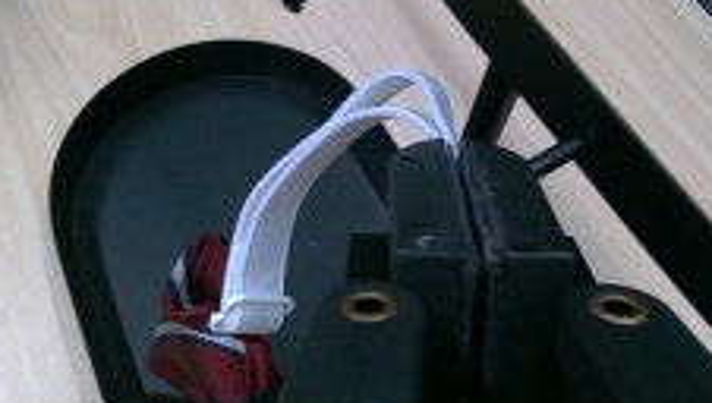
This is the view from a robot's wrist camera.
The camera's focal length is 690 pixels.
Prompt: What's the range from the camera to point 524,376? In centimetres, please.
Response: roughly 7.9 centimetres

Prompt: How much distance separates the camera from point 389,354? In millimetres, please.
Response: roughly 66 millimetres

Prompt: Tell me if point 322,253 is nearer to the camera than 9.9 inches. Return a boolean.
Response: false

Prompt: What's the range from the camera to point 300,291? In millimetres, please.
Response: roughly 313 millimetres

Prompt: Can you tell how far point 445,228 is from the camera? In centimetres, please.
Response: roughly 8.3 centimetres

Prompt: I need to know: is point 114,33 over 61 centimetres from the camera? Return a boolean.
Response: false

